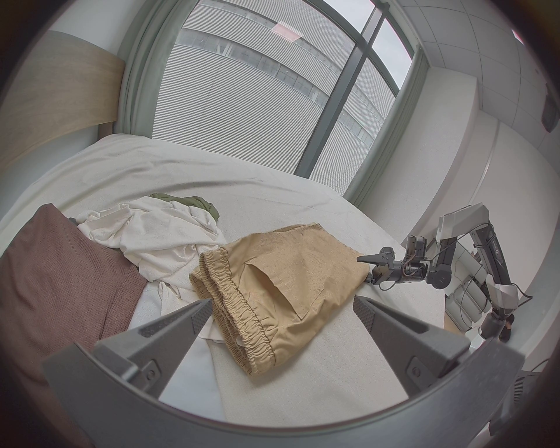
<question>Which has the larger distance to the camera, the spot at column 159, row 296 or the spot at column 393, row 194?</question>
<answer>In this photo, of the spot at column 159, row 296 and the spot at column 393, row 194, the more distant one is the spot at column 393, row 194.</answer>
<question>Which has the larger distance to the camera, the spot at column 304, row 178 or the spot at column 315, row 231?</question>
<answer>In this photo, of the spot at column 304, row 178 and the spot at column 315, row 231, the more distant one is the spot at column 304, row 178.</answer>
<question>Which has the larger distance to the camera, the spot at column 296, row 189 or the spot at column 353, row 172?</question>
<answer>In this photo, of the spot at column 296, row 189 and the spot at column 353, row 172, the more distant one is the spot at column 353, row 172.</answer>
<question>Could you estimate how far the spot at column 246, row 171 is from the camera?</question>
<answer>Looking through the camera, the spot at column 246, row 171 is about 79.9cm away.</answer>
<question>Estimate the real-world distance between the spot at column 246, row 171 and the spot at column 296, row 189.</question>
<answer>The straight-line distance between the spot at column 246, row 171 and the spot at column 296, row 189 is 30.9cm.</answer>
